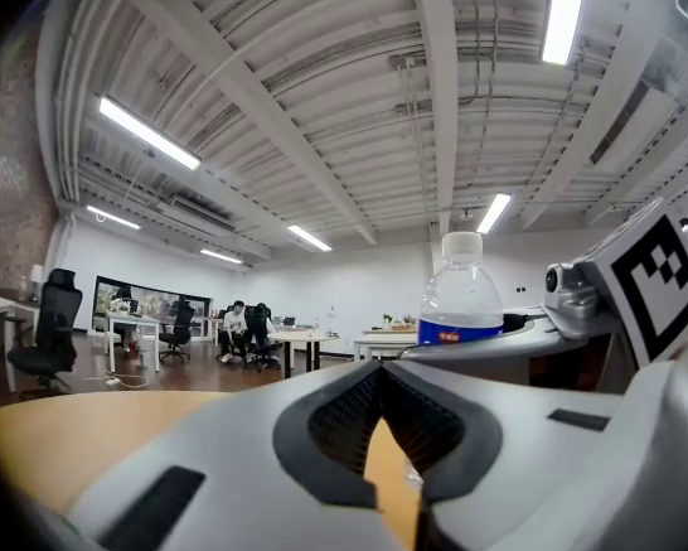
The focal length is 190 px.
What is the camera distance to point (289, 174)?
7.751 ft

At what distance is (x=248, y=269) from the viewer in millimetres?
4862

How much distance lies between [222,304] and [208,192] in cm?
309.2

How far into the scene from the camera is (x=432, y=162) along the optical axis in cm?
196.1

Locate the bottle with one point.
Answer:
(459, 298)

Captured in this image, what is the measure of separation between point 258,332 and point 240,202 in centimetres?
202.1

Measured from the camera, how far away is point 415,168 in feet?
6.916

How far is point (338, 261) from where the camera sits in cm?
419.1

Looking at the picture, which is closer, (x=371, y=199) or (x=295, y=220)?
(x=371, y=199)

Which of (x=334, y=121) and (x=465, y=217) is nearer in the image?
(x=334, y=121)

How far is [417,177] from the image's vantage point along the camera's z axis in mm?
2261

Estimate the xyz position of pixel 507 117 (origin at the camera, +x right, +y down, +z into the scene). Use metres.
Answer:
(1.561, -1.589, 1.113)

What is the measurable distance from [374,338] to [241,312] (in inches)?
95.69

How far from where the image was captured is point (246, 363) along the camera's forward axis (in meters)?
3.030

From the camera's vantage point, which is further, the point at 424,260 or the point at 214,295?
the point at 214,295

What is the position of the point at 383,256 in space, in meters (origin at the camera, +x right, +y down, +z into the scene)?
(0.818, -0.393, 3.854)

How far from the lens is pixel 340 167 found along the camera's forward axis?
221.5 cm

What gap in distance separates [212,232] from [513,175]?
5.110 meters
